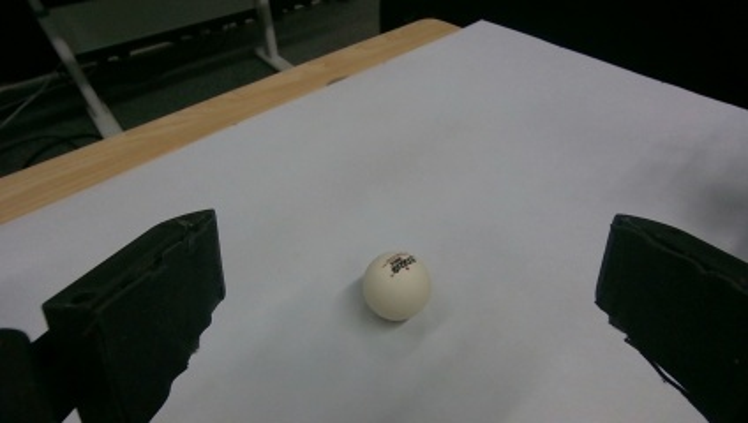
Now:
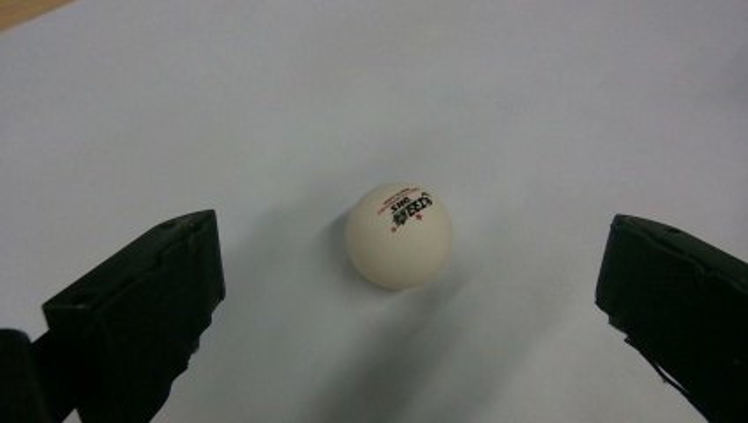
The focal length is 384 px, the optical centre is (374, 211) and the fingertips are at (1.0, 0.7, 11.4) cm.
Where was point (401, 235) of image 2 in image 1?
[397, 279]
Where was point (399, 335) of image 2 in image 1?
[397, 354]
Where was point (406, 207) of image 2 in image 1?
[399, 262]
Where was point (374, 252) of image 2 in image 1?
[380, 291]
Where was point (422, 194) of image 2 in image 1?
[410, 256]
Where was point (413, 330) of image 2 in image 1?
[408, 351]
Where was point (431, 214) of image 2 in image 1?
[415, 267]
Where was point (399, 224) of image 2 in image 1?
[395, 272]
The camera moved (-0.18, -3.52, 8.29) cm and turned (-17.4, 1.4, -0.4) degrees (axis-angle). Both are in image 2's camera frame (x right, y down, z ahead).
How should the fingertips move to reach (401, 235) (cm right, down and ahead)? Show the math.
In image 1: (397, 279)
Lens distortion: small
With the camera's turn undone = (397, 279) rotated by (17.4, -1.4, 0.4) degrees = (387, 162)
Parallax in y = 162 - 235 = -73 px
Pixels from centre = 162 - 211 = -49 px
Depth = (focal length × move down - pixels from centre × move ahead) / parallax = (384 × (-3.52) - (-49) × 8.29) / (-73) = (-1351.68 - (-406.21)) / (-73) = -945.47 / (-73) = 13.0 cm
Right of the camera = (x - centre x) × depth / focal length = (401 - 374) × 13.0 / 384 = 0.9 cm
Down from the camera = (y - centre y) × depth / focal length = (235 - 211) × 13.0 / 384 = 0.8 cm
From the fingertips = (right, down, depth) - fingertips = (0.9, 0.8, 13.0) - (1.0, 0.7, 11.4) = (-0.1, 0.1, 1.6) cm
Between the fingers? maybe
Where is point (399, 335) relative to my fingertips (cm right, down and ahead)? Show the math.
In image 1: (397, 354)
Lens distortion: small
With the camera's turn undone = (397, 354) rotated by (17.4, -1.4, 0.4) degrees = (386, 231)
Parallax in y = 231 - 335 = -104 px
Pixels from centre = 231 - 211 = 20 px
Depth = (focal length × move down - pixels from centre × move ahead) / parallax = (384 × (-3.52) - 20 × 8.29) / (-104) = (-1351.68 - 165.8) / (-104) = -1517.48 / (-104) = 14.6 cm
Right of the camera = (x - centre x) × depth / focal length = (399 - 374) × 14.6 / 384 = 1.0 cm
Down from the camera = (y - centre y) × depth / focal length = (335 - 211) × 14.6 / 384 = 4.7 cm
From the fingertips = (right, down, depth) - fingertips = (1.0, 4.7, 14.6) - (1.0, 0.7, 11.4) = (0.0, 4.0, 3.2) cm
Between the fingers? no
